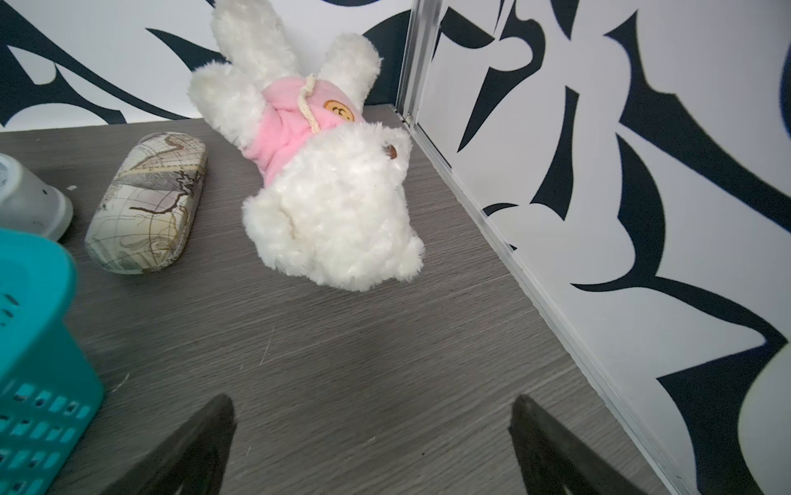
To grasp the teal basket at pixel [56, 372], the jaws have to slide left.
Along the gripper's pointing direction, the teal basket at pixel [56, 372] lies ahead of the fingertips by 1 inch.
